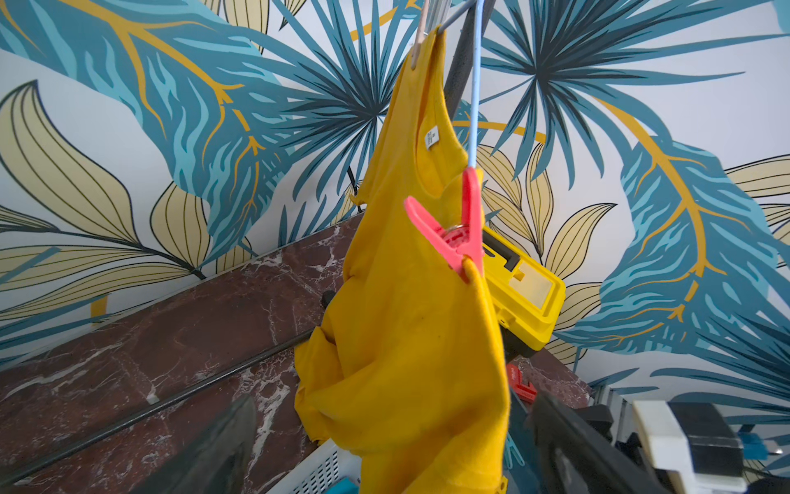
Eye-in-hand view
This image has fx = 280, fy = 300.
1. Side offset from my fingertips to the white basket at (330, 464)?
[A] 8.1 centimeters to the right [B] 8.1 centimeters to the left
[B] 8.1 centimeters to the left
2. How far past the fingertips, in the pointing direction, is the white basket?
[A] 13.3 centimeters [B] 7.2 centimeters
[A] 13.3 centimeters
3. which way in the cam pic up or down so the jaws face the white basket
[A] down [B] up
[A] down
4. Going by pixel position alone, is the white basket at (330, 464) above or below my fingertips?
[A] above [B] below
[B] below
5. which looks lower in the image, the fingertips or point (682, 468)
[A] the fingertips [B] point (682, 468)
[B] point (682, 468)
